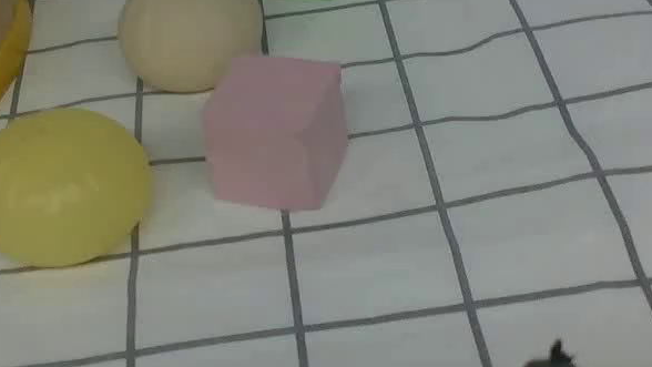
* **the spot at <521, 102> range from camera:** 34.2 centimetres
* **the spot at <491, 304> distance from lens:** 27.8 centimetres
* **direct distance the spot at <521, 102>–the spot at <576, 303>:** 8.8 centimetres
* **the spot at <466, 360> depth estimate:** 26.5 centimetres
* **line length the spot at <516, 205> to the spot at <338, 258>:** 5.6 centimetres
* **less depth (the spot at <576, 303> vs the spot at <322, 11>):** the spot at <576, 303>
